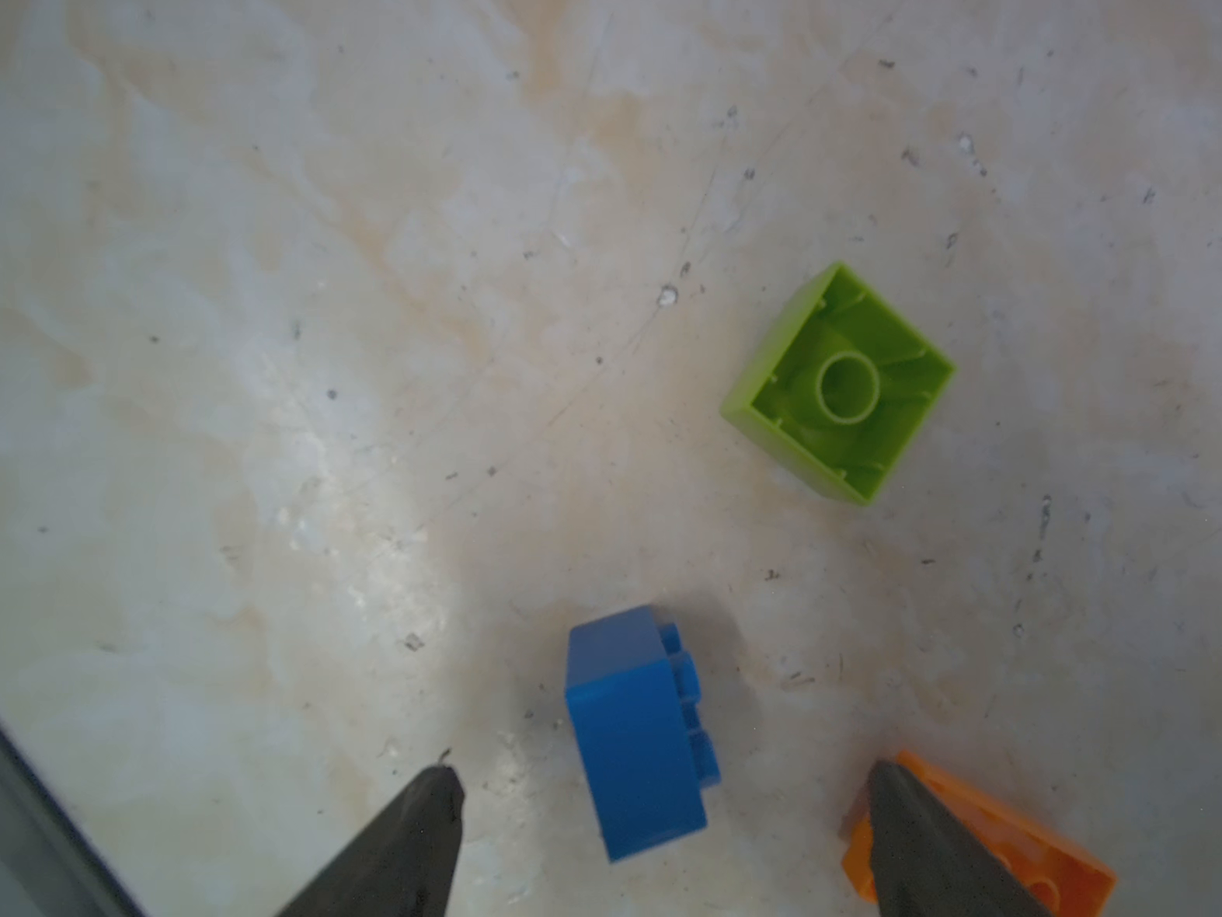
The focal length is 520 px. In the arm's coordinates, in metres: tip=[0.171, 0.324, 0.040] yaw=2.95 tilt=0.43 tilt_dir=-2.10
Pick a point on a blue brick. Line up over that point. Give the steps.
Blue brick: pixel (633, 695)
Going straight down, the gripper lands at: (670, 779)
Gap right in the image ≈ -0.007 m
Gap up in the image ≈ 0.016 m
Image right, in the arm's axes = (cos(yaw), sin(yaw)) = (cos(2.95), sin(2.95)) = (-0.982, 0.190)
Image up, in the arm's axes = (-sin(yaw), cos(yaw)) = (-0.190, -0.982)
Move = gap right × image right + gap up × image up = -0.007 × (-0.982, 0.190) + 0.016 × (-0.190, -0.982) = (0.004, -0.017) m
Target = tip + move = (0.171, 0.324) + (0.004, -0.017) = (0.175, 0.307) m
Distance to move = √(0.004² + (-0.017)²) = 0.017 m
Already lined up (within 0.02 m)? 0.017 < 0.02, so yes
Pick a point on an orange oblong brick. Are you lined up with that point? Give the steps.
Orange oblong brick: pixel (1053, 866)
Going straight down, the gripper lands at: (670, 779)
Gap right in the image ≈ 0.100 m
Gap up in the image ≈ -0.041 m
Image right, in the arm's axes = (cos(yaw), sin(yaw)) = (cos(2.95), sin(2.95)) = (-0.982, 0.190)
Image up, in the arm's axes = (-sin(yaw), cos(yaw)) = (-0.190, -0.982)
Move = gap right × image right + gap up × image up = 0.100 × (-0.982, 0.190) + (-0.041) × (-0.190, -0.982) = (-0.090, 0.059) m
Target = tip + move = (0.171, 0.324) + (-0.090, 0.059) = (0.081, 0.383) m
Distance to move = √((-0.090)² + 0.059²) = 0.108 m
Lined up (within 0.02 m)? 0.108 ≥ 0.02, so no
